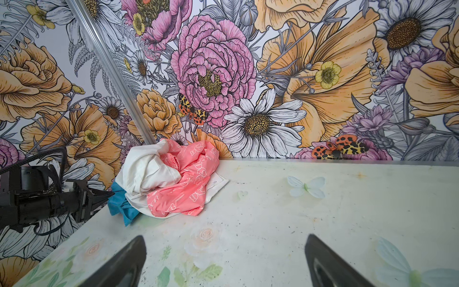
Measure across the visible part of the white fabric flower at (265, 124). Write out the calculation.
Real size: about 28.9 cm
Edge pixels: (224, 117), (301, 130)
Size in pixels = sqrt((301 - 224)^2 + (130 - 117)^2) = 78 px
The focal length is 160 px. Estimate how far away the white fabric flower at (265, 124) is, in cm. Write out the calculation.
Depth = focal length * real size / size in pixels = 160 * 28.9 / 78 = 59.3 cm
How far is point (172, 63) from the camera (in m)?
0.629
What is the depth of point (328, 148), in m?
0.539
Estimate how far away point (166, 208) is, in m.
0.496
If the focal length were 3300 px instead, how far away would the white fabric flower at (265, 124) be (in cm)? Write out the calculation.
Depth = focal length * real size / size in pixels = 3300 * 28.9 / 78 = 1222.7 cm
